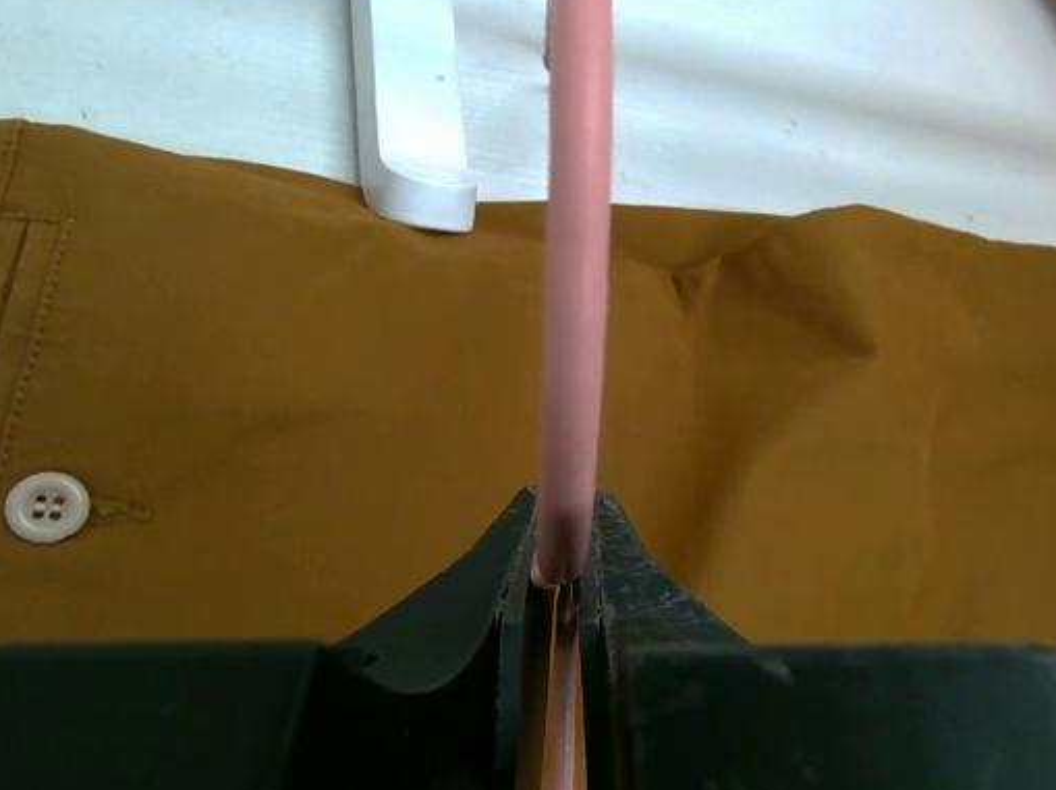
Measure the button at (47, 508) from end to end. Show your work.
Real span: about 1.7 cm
Opposite edges: (47, 473), (47, 544)
Span in pixels = 544 - 473 = 71 px
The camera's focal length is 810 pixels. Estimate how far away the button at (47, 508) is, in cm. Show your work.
Depth = focal length * real span / span in pixels = 810 * 1.7 / 71 = 19.4 cm
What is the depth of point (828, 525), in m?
0.263
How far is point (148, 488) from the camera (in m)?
0.201
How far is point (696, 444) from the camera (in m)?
0.262
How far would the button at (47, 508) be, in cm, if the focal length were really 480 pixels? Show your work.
Depth = focal length * real span / span in pixels = 480 * 1.7 / 71 = 11.5 cm
